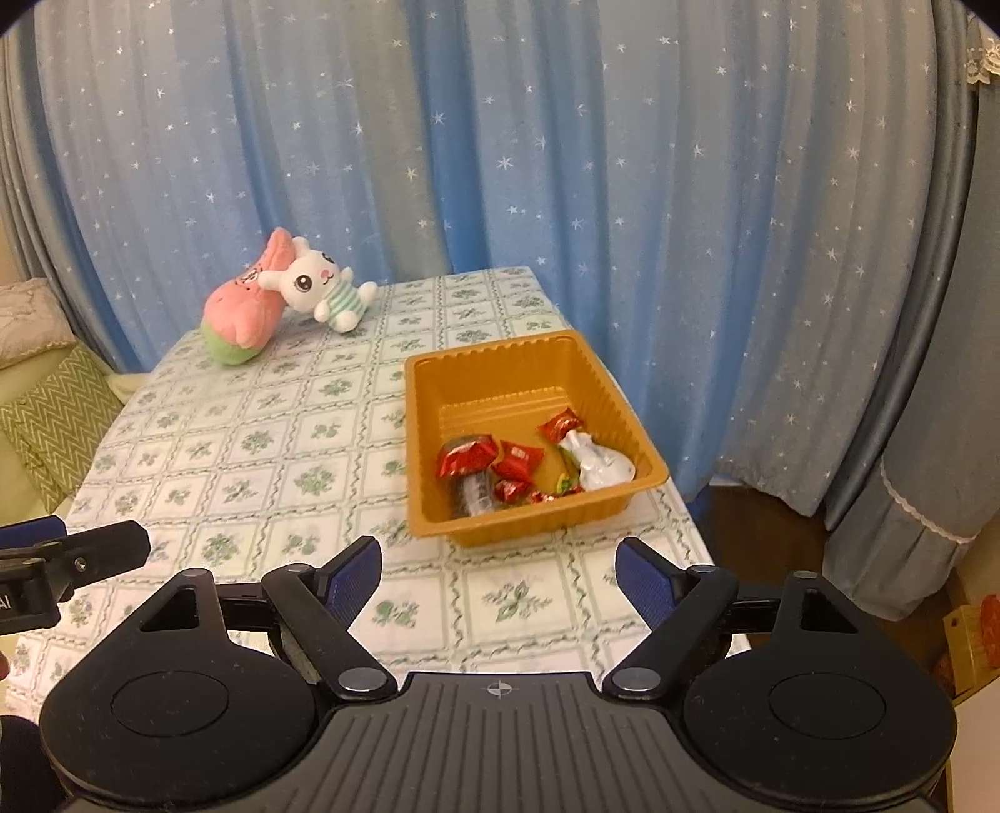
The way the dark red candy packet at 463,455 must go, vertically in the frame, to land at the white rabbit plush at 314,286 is up.
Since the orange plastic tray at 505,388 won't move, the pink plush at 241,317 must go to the right in the image to meet it.
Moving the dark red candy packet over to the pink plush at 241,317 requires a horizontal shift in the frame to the left.
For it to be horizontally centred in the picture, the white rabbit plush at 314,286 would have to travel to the right.
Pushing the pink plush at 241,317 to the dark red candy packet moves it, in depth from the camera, closer
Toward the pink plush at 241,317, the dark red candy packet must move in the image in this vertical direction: up.
